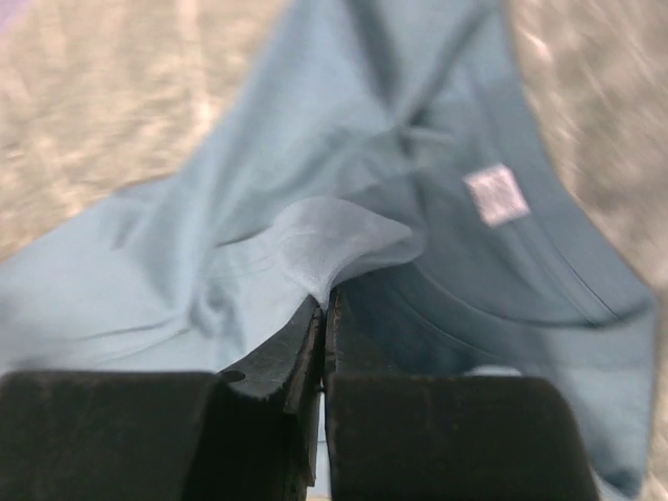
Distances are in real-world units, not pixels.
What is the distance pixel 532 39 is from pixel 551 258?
0.105 m

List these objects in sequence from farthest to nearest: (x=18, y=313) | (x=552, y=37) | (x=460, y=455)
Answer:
(x=18, y=313) > (x=552, y=37) > (x=460, y=455)

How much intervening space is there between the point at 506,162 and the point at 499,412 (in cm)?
19.5

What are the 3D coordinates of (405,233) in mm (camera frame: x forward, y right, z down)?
(228, 35, -8)

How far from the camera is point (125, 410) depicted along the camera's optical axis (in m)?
0.032

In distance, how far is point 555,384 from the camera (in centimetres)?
21.7

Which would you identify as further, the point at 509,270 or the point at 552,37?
the point at 509,270

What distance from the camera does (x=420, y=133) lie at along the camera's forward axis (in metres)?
0.220

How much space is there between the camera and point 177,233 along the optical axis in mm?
314

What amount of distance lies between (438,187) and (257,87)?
13.1cm

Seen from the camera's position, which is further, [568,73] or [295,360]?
[568,73]

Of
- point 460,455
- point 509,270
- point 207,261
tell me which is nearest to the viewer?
point 460,455

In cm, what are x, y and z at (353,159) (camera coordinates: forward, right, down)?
(24.0, 0.6, -5.2)

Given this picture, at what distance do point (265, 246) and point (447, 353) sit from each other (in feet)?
0.444

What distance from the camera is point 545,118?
194 mm

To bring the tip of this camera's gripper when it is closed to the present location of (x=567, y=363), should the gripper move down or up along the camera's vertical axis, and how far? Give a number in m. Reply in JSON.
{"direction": "down", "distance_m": 0.042}

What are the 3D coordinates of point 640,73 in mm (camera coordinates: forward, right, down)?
(175, 128, -75)

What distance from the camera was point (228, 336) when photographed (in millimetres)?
314

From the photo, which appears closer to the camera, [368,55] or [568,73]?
[568,73]

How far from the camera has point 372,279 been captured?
246 mm

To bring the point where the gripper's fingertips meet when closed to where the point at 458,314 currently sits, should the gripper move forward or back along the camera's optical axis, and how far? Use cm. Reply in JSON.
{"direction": "forward", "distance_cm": 8.3}

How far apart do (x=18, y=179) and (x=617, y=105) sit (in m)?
0.486

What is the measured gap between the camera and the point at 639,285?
19.1cm

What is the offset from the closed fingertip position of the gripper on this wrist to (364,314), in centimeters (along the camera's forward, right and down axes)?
(10.1, 1.9, 2.2)

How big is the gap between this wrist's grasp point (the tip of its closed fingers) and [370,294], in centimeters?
10.1

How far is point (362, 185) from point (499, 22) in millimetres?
106

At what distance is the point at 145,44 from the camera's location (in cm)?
28.9
